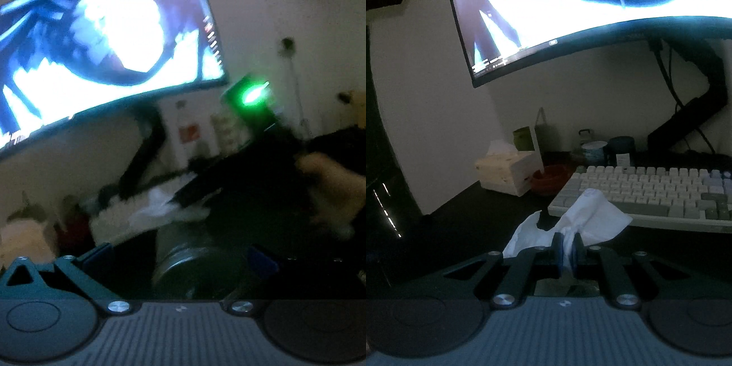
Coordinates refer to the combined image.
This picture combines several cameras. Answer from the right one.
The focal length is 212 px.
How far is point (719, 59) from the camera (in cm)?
29.2
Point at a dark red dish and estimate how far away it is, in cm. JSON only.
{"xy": [550, 180], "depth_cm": 41.3}
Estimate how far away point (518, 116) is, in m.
0.667
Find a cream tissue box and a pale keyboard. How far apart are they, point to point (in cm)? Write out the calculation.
Cream tissue box: pixel (507, 172), depth: about 41.7 cm
Pale keyboard: pixel (651, 194), depth: about 30.0 cm
Offset across the image: about 24.9 cm
Depth offset = 41.7 - 30.0 = 11.7 cm
Distance = sqrt(offset across the image^2 + depth offset^2) = sqrt(24.9^2 + 11.7^2) = 27.5 cm
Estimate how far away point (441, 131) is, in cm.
79.5
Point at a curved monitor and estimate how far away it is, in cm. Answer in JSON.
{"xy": [595, 22], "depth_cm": 20.9}
